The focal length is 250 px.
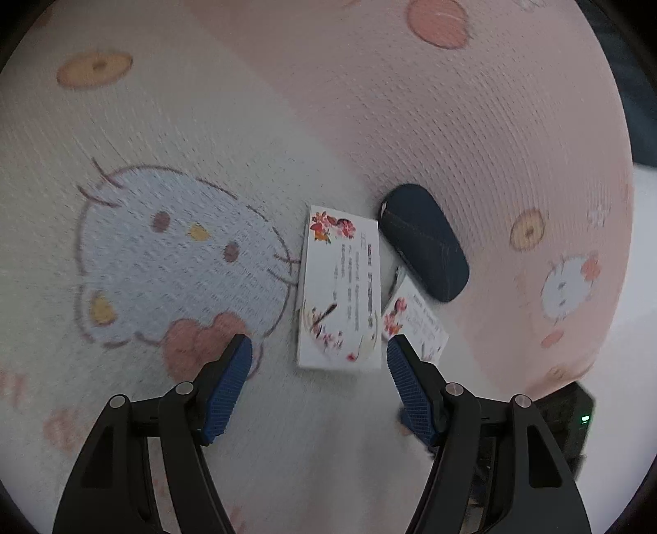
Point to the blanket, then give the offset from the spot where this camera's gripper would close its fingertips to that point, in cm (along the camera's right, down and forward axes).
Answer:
(205,123), offset (-7.8, -13.5, 0.4)

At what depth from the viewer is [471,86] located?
0.541 ft

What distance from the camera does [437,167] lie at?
0.749ft

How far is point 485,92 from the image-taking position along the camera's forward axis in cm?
16.4

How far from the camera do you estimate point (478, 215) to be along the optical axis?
0.827 ft

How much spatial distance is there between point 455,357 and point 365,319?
250 mm

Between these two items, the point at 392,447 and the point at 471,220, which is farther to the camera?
the point at 471,220

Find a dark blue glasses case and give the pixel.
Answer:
(423,242)

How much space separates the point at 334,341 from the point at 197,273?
87 millimetres

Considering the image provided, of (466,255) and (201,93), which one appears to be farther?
(466,255)

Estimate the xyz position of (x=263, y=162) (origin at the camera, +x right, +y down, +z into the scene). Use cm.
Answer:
(-4.2, -7.8, 16.2)

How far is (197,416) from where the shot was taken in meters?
0.07

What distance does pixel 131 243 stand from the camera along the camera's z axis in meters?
0.09

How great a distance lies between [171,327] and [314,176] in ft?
0.51

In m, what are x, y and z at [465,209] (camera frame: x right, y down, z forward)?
(0.162, -0.073, 0.250)

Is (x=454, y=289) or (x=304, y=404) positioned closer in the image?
(x=304, y=404)

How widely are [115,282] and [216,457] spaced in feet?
0.32

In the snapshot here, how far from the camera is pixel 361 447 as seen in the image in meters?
0.16

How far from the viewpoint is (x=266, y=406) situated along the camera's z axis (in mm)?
122
